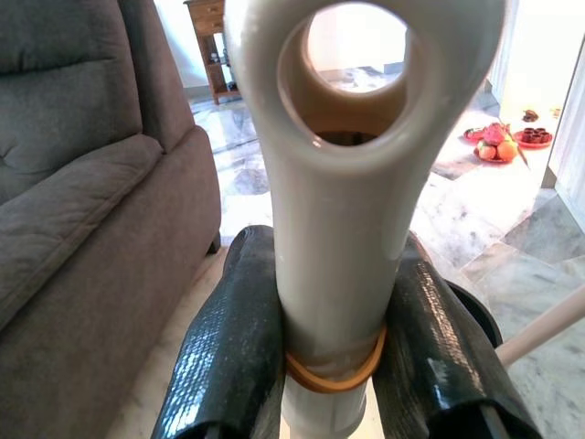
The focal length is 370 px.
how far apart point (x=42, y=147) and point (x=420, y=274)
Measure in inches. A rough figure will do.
My estimate is 40 inches.
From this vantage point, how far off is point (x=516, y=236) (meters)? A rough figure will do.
I'd say 1.15 meters.
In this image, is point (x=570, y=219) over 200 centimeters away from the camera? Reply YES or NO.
NO
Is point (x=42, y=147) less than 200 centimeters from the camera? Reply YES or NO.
YES
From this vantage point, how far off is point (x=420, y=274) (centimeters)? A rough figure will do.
7 centimeters, roughly.
